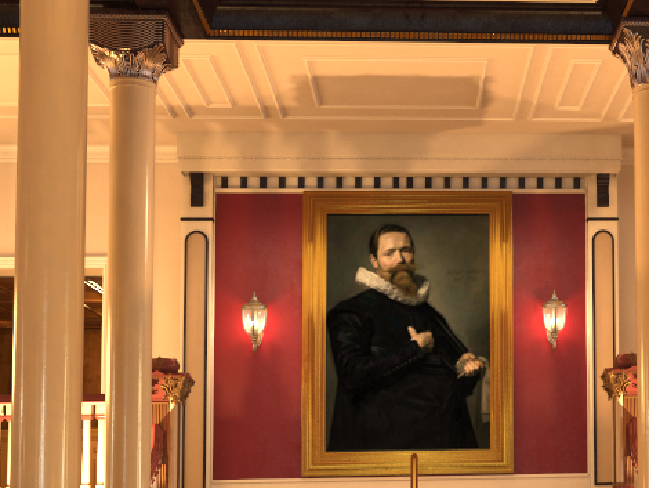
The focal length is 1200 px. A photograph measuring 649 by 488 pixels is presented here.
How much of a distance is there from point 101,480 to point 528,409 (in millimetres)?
5528

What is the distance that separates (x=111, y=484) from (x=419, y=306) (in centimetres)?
585

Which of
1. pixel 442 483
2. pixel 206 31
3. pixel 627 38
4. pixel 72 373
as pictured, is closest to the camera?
pixel 72 373

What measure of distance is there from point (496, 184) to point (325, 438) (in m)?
3.73

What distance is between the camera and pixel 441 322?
14.5m

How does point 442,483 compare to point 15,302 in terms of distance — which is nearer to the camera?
point 15,302

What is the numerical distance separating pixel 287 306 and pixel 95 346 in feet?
22.0

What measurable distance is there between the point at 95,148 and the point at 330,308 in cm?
350

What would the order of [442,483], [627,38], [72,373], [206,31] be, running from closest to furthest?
[72,373], [627,38], [206,31], [442,483]

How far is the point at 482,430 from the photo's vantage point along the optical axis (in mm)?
14248

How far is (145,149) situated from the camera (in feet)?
33.3

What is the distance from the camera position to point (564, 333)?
47.3ft

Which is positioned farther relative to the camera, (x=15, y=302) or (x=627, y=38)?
(x=627, y=38)

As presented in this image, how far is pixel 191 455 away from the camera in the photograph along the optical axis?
14.4 meters

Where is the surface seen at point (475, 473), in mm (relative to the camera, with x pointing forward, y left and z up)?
(14170, -1822, -2739)

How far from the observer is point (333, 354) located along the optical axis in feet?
47.8

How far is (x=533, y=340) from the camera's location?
47.4 ft

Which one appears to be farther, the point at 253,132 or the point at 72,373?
the point at 253,132

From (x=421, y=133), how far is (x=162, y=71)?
193 inches

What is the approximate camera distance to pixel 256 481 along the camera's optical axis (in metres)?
14.3

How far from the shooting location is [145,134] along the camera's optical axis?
10165mm

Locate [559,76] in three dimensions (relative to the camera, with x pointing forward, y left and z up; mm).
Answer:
(12568, -2411, 1730)

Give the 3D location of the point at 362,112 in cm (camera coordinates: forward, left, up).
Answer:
(1394, -43, 145)
